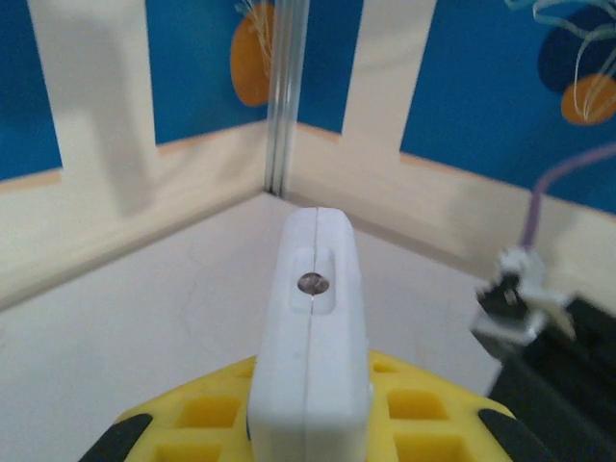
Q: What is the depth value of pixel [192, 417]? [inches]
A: about 2.5 inches
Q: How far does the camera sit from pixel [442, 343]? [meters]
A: about 0.432 meters
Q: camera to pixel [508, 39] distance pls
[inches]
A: about 19.7 inches
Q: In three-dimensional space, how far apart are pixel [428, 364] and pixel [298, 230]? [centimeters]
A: about 38.0 centimeters
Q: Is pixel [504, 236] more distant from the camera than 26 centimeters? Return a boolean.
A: true
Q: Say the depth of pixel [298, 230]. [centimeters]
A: about 7.4 centimeters
